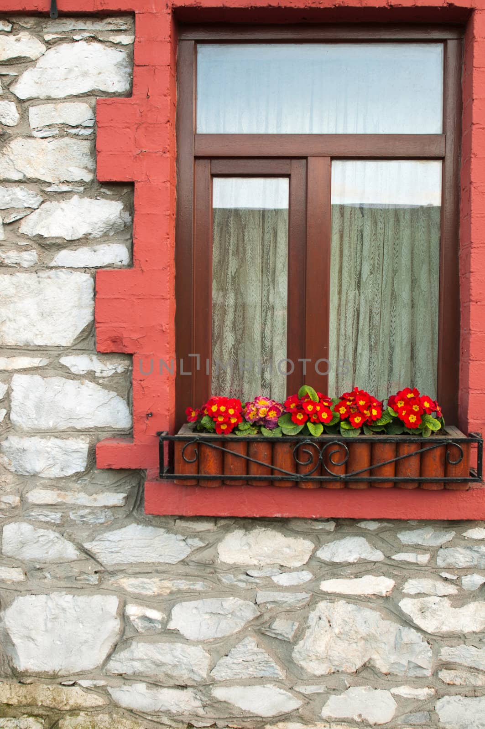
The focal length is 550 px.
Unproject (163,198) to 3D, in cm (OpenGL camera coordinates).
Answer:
(-34, 71, -235)

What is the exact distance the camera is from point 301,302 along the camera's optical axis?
2582 mm

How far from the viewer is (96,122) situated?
7.85 ft

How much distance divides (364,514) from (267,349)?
862 mm

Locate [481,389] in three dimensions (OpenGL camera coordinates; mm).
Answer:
(1028, -107, -2361)

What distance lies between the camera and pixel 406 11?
2.38 metres

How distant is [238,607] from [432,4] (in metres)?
2.72

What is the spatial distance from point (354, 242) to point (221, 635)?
6.15ft

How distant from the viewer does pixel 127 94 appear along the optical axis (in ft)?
7.86

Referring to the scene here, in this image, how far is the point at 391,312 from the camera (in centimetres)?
261

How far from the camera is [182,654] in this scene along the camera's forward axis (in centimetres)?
237

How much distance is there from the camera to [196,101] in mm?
2564

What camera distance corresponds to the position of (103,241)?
95.3 inches

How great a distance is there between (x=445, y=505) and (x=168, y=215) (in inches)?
67.3

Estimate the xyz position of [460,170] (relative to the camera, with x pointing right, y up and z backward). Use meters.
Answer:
(0.99, 0.88, -2.49)

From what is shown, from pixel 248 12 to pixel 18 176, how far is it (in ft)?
4.07

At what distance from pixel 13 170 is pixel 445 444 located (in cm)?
221

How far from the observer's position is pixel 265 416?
2297 millimetres
